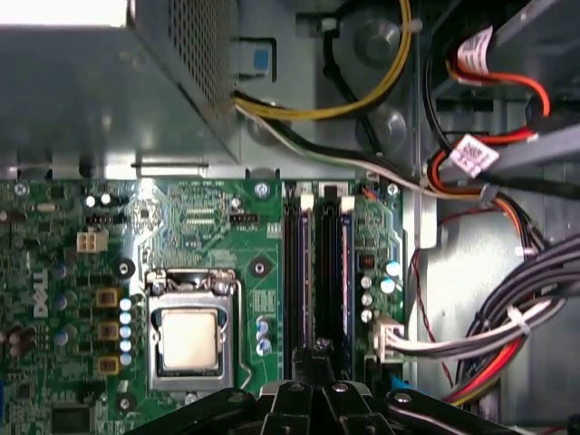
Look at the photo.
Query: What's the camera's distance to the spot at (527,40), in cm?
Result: Around 13.8 centimetres.
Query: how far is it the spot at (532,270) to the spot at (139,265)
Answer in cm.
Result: Around 19.2 centimetres.
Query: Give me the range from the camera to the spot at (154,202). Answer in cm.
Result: Around 19.9 centimetres.
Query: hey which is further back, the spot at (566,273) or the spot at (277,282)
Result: The spot at (277,282).
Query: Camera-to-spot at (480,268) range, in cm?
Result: Around 21.9 centimetres.
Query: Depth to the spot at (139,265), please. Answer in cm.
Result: Around 19.9 centimetres.
